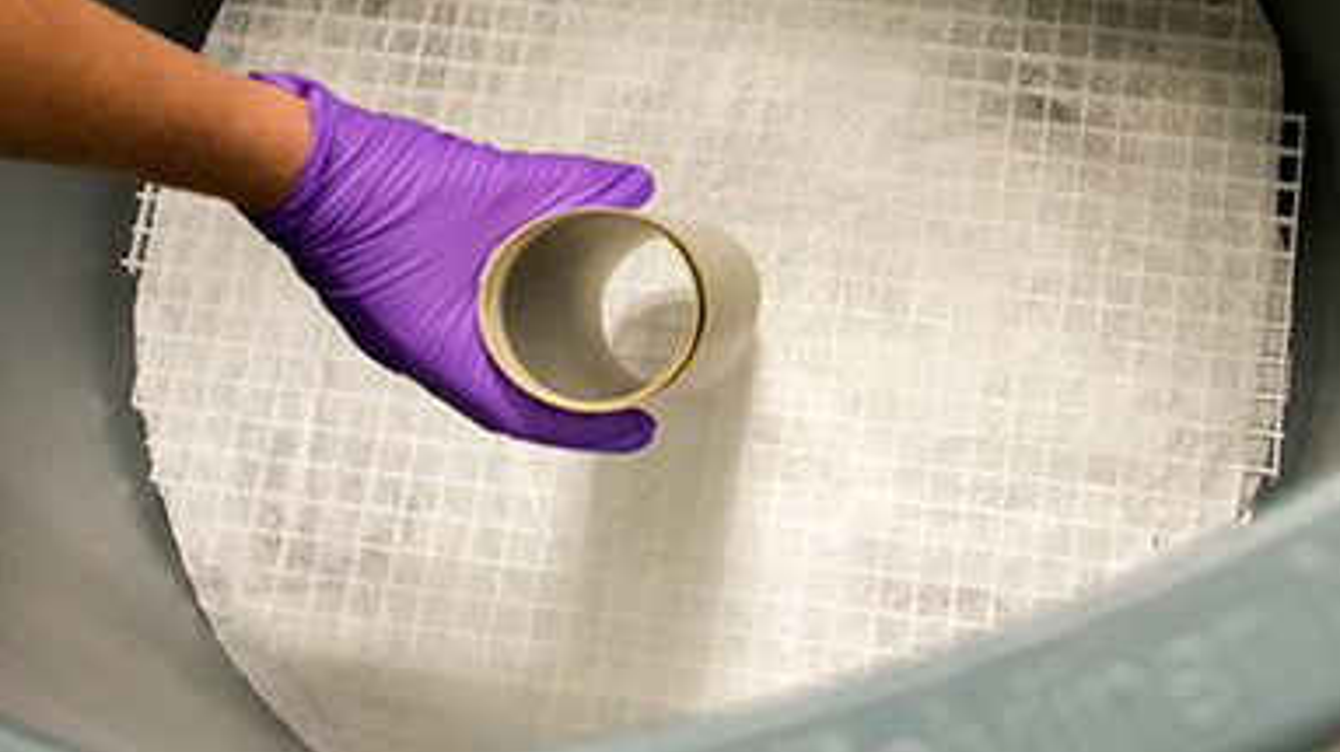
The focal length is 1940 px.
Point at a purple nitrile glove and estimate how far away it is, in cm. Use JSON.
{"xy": [435, 250], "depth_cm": 69.3}
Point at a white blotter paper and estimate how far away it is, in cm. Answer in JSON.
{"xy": [774, 96], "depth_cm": 75.4}
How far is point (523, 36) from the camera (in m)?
0.767
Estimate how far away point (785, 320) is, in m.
0.733
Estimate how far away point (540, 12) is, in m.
0.769
